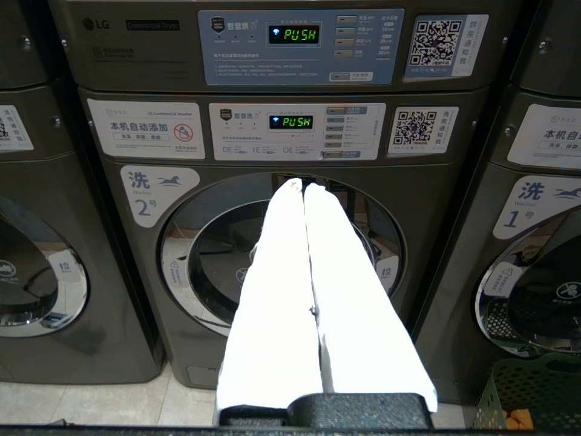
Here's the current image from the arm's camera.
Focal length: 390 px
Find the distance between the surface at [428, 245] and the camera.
roughly 870 millimeters

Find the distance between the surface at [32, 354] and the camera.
roughly 1131 millimeters

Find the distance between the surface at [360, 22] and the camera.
roughly 553 millimeters

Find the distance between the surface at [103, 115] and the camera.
roughly 644 millimeters

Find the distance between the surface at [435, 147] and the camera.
roughly 698 millimeters

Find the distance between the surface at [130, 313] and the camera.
roughly 1049 millimeters

